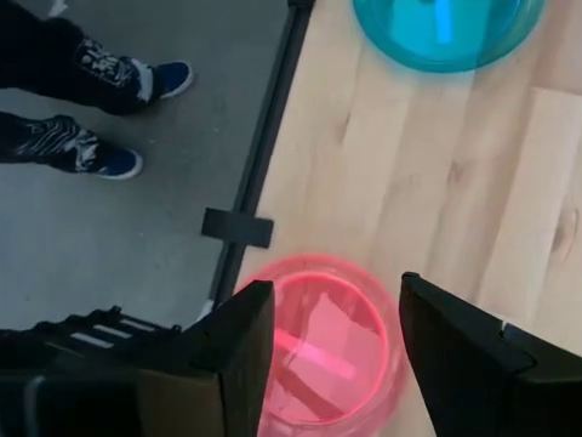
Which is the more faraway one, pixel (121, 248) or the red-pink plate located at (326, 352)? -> pixel (121, 248)
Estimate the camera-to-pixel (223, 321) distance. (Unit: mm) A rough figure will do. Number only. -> 76
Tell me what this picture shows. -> It shows a gripper above a wooden table holding a pink dish and a teal dish, with a person's legs and feet visible on the floor beside it.
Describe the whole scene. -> Two round, see-through dishes, one pink and one teal, sit on a light wooden tabletop with a black strip along its edge. The dark jaws of a gripper reach in from the bottom, on either side of the pink dish. Beyond the table, someone in dark trousers and blue shoes stands on a grey floor.
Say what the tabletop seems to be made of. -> The tabletop seems to be made of light-coloured wood.
